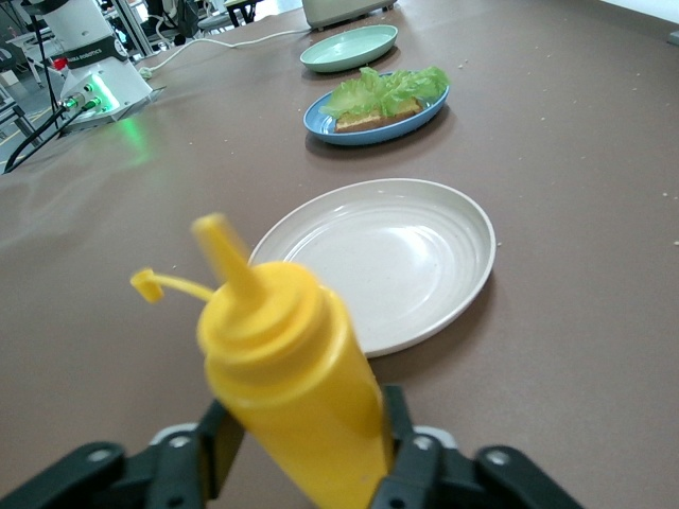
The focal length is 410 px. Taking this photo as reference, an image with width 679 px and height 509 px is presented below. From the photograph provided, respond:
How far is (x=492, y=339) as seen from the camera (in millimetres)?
262

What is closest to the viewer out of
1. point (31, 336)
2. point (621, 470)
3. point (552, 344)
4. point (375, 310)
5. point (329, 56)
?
point (621, 470)

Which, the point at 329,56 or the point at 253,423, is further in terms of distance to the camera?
the point at 329,56

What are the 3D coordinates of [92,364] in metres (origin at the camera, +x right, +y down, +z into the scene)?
(-0.210, 0.091, 0.343)

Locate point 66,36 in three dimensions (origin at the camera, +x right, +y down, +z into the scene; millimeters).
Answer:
(-604, -482, 891)

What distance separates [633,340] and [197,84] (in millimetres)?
1023

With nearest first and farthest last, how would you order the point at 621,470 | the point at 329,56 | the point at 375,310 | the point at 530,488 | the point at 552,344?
the point at 530,488
the point at 621,470
the point at 552,344
the point at 375,310
the point at 329,56

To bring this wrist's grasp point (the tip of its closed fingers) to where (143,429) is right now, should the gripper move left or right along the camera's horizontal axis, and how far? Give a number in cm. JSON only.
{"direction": "left", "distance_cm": 12.5}

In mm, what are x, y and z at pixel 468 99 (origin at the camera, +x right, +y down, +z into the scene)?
(168, -210, 545)

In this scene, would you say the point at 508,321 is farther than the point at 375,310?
No

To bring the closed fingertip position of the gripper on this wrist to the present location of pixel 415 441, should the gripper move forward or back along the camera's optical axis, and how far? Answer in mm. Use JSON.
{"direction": "back", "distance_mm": 50}

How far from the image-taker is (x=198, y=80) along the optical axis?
102.4 centimetres

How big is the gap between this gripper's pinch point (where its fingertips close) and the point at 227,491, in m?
0.116

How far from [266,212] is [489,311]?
269 mm

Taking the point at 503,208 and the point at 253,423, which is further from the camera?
the point at 503,208

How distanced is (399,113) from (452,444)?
45.6 cm

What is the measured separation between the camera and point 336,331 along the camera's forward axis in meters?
0.115

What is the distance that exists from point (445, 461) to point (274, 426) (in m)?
0.047

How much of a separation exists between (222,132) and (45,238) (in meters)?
0.307

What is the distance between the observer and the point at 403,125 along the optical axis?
484 mm

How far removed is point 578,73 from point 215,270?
504 millimetres

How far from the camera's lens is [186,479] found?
95mm

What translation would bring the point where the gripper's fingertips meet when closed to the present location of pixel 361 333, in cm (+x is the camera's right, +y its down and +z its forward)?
(2.4, -0.6, 11.9)

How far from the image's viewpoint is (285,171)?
518 millimetres

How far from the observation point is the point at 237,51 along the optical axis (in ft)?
3.826

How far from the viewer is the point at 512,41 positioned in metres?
0.665

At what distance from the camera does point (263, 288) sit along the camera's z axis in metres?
0.110
